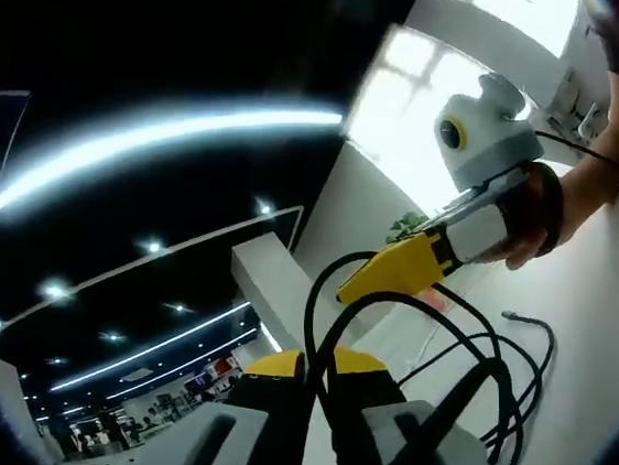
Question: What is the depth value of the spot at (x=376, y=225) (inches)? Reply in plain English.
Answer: Seen from the camera, the spot at (x=376, y=225) lies at a depth of 116 in.

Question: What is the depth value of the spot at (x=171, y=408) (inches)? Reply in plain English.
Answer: Seen from the camera, the spot at (x=171, y=408) lies at a depth of 127 in.

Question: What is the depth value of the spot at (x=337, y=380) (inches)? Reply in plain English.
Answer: Seen from the camera, the spot at (x=337, y=380) lies at a depth of 3 in.

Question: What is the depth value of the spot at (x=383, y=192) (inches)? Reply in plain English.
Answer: Seen from the camera, the spot at (x=383, y=192) lies at a depth of 106 in.

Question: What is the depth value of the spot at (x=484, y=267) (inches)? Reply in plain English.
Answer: Seen from the camera, the spot at (x=484, y=267) lies at a depth of 17 in.

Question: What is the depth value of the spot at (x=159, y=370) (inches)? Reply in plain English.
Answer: Seen from the camera, the spot at (x=159, y=370) lies at a depth of 152 in.

